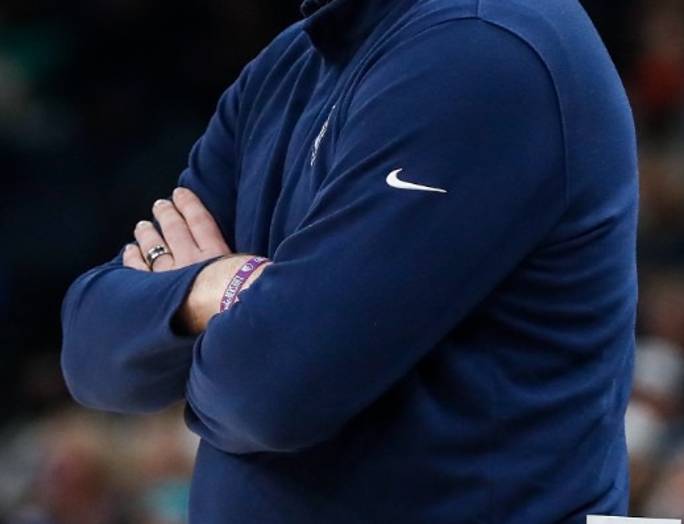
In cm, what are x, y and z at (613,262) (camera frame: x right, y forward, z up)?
(27, 492, 0)

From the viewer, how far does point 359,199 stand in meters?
4.61

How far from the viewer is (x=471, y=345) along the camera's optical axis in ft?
15.5

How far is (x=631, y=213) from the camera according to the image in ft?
16.4

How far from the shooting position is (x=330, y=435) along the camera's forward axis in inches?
180

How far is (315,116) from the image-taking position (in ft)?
16.6

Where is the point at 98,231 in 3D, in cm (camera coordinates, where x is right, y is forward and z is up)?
(-100, 2003, 13)

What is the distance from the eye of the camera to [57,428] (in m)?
17.6

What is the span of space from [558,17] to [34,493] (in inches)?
504

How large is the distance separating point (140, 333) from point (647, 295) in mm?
12869

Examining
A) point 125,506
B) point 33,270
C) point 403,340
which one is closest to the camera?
point 403,340

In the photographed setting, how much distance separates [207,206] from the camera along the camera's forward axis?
18.0ft

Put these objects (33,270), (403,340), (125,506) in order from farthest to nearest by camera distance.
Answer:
1. (33,270)
2. (125,506)
3. (403,340)

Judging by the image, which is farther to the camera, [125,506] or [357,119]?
[125,506]

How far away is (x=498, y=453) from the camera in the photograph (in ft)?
15.2

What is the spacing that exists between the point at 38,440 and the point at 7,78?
4.09 metres

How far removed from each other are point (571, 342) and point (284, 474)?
314 mm

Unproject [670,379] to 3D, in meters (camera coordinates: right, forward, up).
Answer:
(1.11, 16.43, -0.40)

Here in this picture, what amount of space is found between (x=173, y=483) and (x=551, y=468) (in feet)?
39.2

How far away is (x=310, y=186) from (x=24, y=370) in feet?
47.8

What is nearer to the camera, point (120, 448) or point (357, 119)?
point (357, 119)

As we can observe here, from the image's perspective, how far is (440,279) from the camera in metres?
4.57
